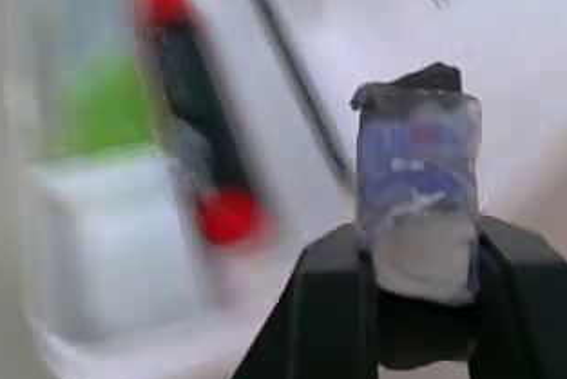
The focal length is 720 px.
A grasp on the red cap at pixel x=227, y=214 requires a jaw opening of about 1.7 cm.
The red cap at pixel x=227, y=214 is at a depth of 19.8 cm.
